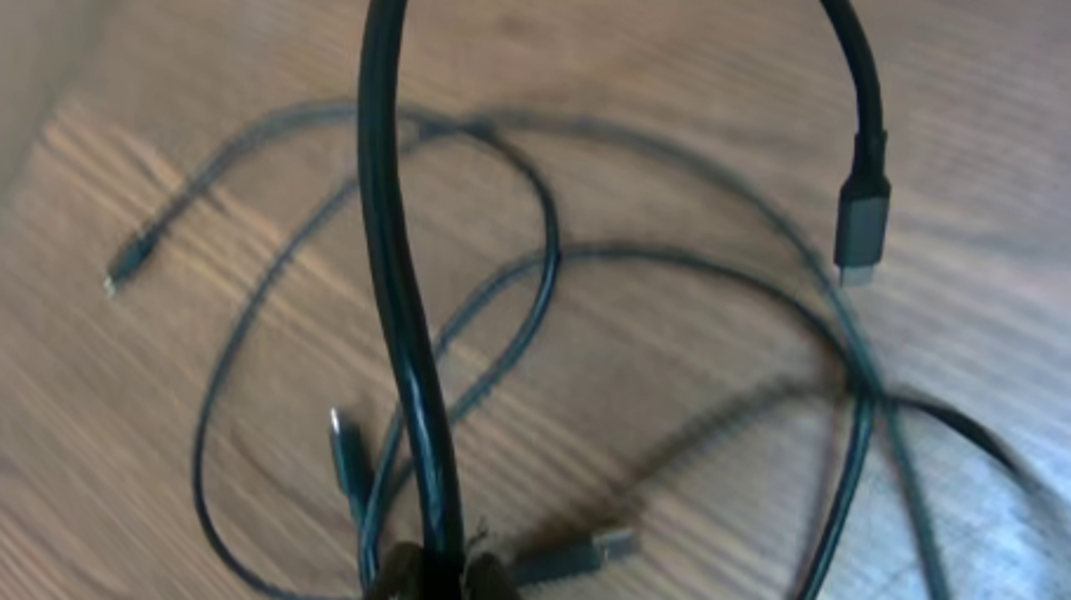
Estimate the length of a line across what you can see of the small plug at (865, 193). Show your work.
Real size ≈ 4.9 cm
Edges: (855, 284), (872, 137)
Apparent size = √((872 - 855)² + (284 - 137)²) = 148 px
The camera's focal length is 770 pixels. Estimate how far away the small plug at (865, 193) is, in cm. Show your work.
Distance = focal length · real size / apparent size = 770 · 4.9 / 148 = 25.5 cm
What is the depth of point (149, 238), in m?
0.353
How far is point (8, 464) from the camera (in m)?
0.364
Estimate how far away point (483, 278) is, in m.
0.290
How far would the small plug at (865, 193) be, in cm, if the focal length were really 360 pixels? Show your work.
Distance = focal length · real size / apparent size = 360 · 4.9 / 148 = 11.9 cm
